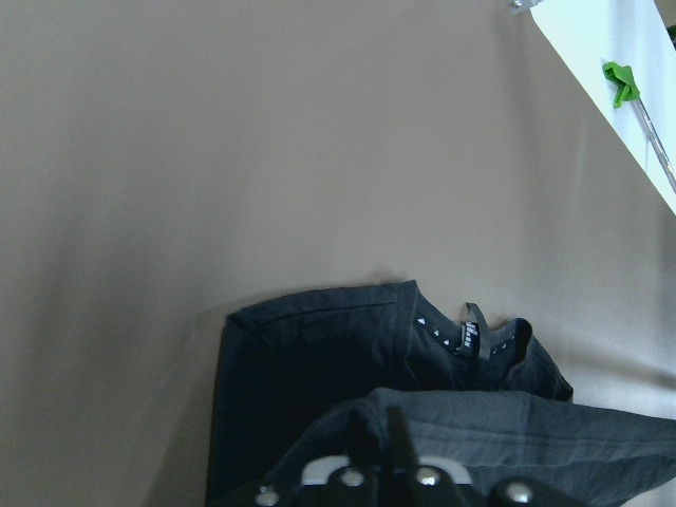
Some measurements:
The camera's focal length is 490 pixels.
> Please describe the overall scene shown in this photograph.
A dark piece of fabric, apparently a garment, lies partly folded on a plain greyish-brown surface. Dark gripper parts with shiny metallic fasteners appear at the bottom edge, in front of the fabric. A bright white area with a small green item attached to a thin rod is visible at the upper right.
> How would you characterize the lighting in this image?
The lighting is rather dim, with soft shadows across the surface.
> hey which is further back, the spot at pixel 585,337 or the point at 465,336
The spot at pixel 585,337
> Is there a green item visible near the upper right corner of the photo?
Yes, a small green item is visible near the upper right corner.
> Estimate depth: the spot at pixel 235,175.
24.9 centimeters
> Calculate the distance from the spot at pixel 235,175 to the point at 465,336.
21.0 centimeters
